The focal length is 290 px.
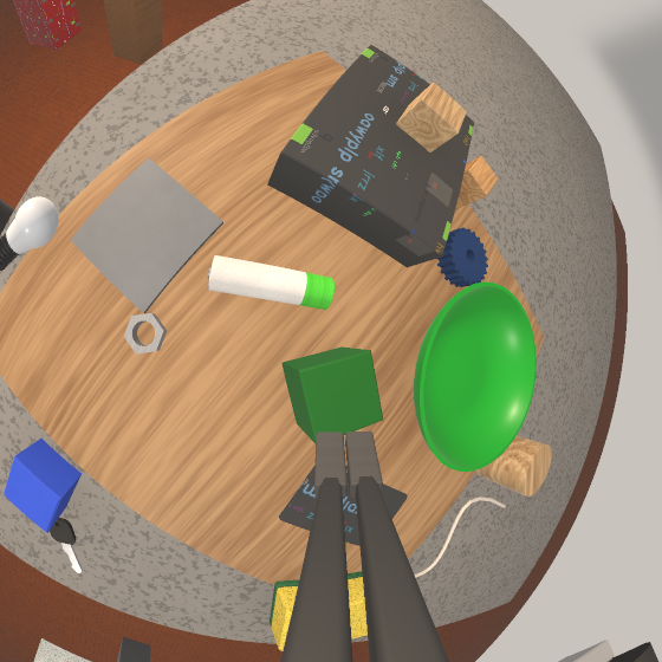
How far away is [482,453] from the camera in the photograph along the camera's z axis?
0.632ft

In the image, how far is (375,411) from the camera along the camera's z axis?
0.467ft

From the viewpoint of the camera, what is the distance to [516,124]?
0.278 m

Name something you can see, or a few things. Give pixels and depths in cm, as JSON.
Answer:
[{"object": "bowl", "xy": [475, 376], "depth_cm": 21.6}, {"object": "gear", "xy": [458, 261], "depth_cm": 19.4}, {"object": "cube", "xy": [333, 391], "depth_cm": 13.4}, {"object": "tile", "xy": [145, 233], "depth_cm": 13.0}, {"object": "box", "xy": [375, 163], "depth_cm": 14.4}, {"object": "battery", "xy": [270, 283], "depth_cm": 14.3}]

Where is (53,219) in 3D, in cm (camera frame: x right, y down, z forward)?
(-14.7, -5.9, 9.8)

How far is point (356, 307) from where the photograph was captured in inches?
7.10

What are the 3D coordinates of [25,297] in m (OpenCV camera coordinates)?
(-0.177, -0.020, 0.103)

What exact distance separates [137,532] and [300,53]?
1.217 feet

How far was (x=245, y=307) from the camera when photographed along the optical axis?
0.155m

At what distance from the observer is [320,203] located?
15.9cm

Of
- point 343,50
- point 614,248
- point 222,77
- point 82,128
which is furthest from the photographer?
point 614,248

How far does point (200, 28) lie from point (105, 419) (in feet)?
0.983

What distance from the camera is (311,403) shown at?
5.12 inches

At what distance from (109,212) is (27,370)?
0.104 metres

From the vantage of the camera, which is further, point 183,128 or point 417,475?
point 417,475

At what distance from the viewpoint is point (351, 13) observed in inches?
7.29

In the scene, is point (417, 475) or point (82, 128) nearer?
point (82, 128)

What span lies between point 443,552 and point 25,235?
0.402m
